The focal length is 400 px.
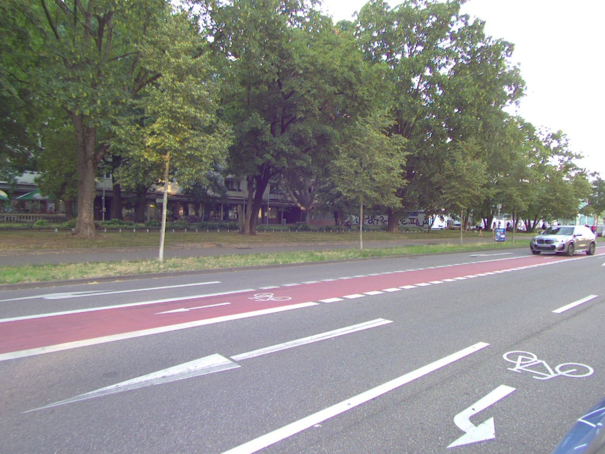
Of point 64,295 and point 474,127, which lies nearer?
point 64,295

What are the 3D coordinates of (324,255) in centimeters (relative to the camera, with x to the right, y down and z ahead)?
(84, 108, 1547)

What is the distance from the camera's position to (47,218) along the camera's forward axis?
2998 cm

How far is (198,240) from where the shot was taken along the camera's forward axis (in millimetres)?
19181

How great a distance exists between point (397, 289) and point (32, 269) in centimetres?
940

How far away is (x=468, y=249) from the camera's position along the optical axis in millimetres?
23567

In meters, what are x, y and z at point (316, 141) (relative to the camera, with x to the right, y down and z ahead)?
(0.59, -3.70, 17.90)

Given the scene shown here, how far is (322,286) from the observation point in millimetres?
9330

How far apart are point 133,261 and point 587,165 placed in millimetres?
57628

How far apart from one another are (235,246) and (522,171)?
25.3 metres

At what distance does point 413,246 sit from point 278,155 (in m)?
10.4

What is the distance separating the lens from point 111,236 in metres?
17.6

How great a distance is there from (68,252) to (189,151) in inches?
269

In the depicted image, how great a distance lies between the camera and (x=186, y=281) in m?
9.72

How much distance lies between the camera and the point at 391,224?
34.3 meters

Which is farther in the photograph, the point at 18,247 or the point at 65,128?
the point at 65,128

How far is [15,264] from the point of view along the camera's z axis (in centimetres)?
1069

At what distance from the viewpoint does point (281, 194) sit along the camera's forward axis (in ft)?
221

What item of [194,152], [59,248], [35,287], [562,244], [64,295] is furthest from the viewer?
[562,244]

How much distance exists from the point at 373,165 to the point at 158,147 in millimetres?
10972

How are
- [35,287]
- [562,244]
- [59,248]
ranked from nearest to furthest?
[35,287]
[59,248]
[562,244]

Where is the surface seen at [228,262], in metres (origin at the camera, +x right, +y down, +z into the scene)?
(-2.49, 1.14, 13.05)

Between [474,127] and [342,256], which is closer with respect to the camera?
[342,256]
